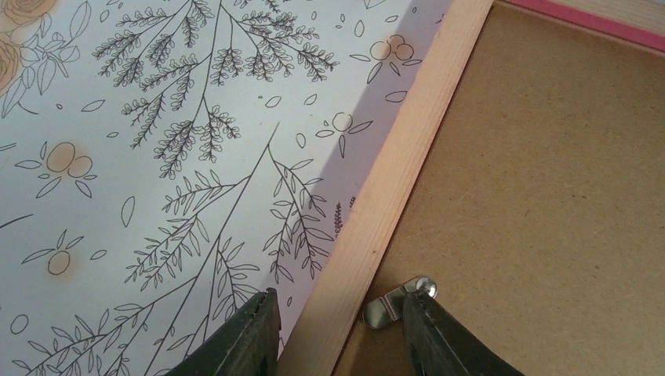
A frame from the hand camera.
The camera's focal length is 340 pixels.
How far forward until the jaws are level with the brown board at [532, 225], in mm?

approximately 21 mm

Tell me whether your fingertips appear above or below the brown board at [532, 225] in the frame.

below

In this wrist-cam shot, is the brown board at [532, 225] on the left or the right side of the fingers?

right

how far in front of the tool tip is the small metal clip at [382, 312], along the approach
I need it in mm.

approximately 5 mm

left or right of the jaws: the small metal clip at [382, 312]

right

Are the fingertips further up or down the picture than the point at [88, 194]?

down

